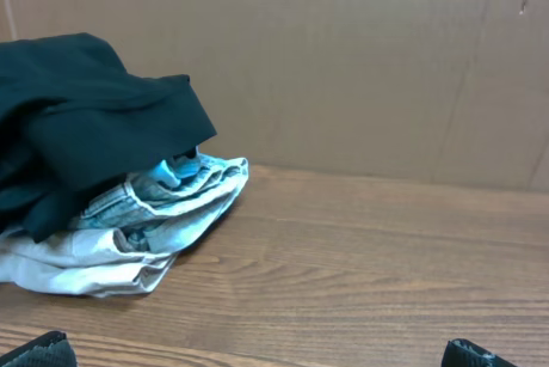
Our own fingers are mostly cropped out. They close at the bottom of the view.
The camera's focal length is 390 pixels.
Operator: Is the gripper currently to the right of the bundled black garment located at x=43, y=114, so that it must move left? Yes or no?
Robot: yes
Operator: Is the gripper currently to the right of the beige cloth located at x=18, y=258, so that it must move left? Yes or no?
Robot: yes
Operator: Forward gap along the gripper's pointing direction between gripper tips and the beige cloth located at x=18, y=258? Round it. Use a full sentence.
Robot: Along the tool axis, the beige cloth located at x=18, y=258 sits beyond the tool tip by 0.21 m.
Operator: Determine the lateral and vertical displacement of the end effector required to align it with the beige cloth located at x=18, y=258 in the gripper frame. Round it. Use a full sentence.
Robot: It's 0.21 m left and 0.11 m down in the gripper's frame.
